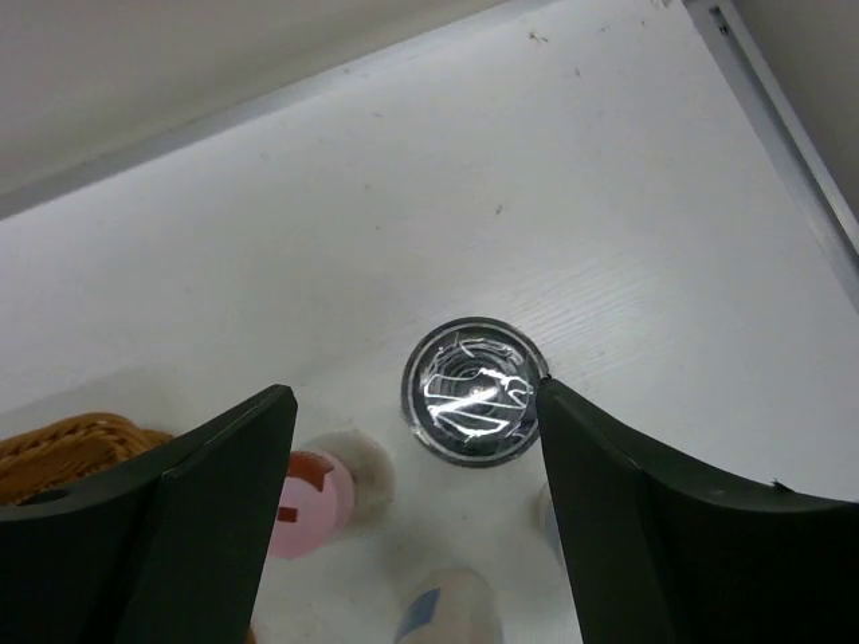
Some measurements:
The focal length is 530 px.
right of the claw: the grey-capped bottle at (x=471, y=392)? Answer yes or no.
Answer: Yes.
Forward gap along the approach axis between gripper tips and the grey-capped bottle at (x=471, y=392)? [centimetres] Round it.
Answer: 4 cm.
